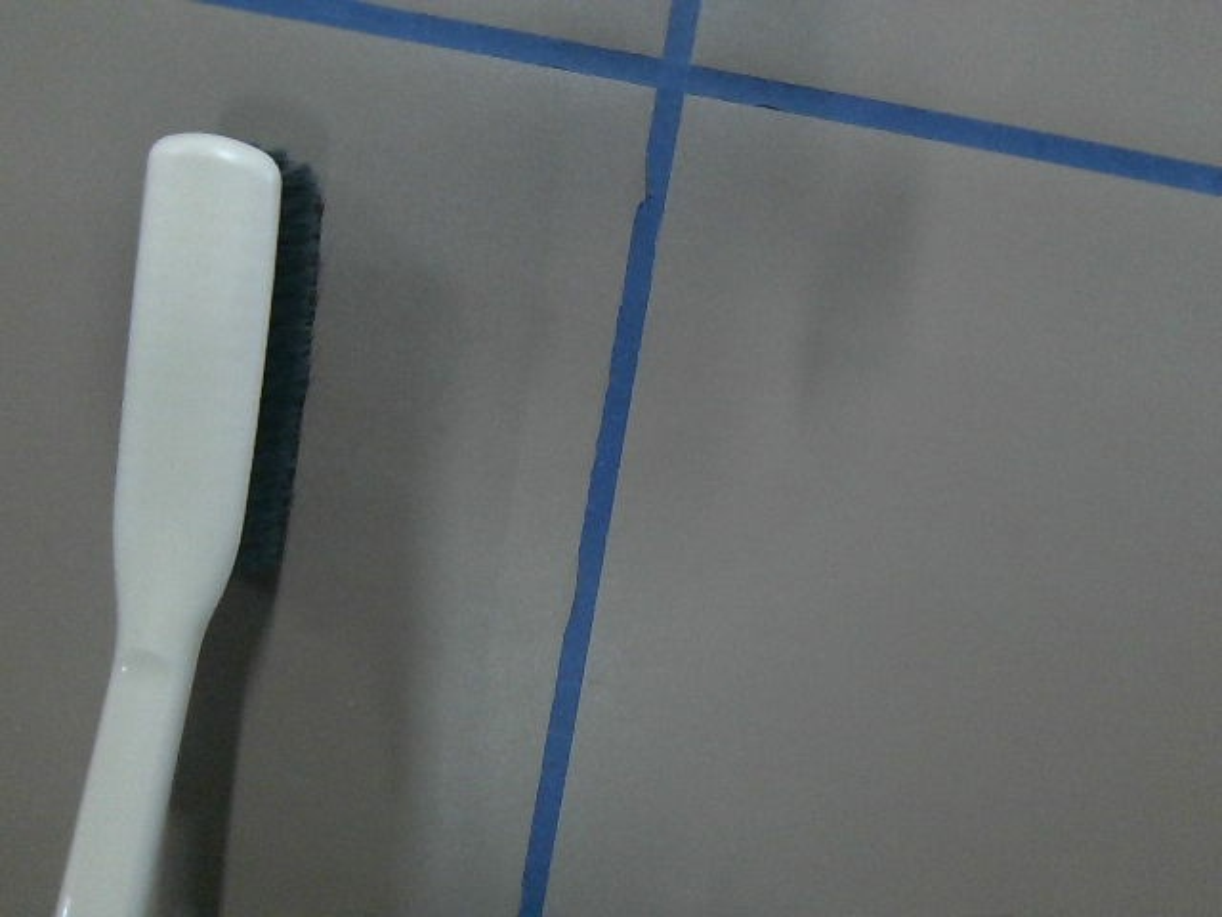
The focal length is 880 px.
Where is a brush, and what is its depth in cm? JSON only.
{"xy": [226, 262], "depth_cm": 27.3}
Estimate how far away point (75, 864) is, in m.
0.272
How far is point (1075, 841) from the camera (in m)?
0.356
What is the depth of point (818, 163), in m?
0.320
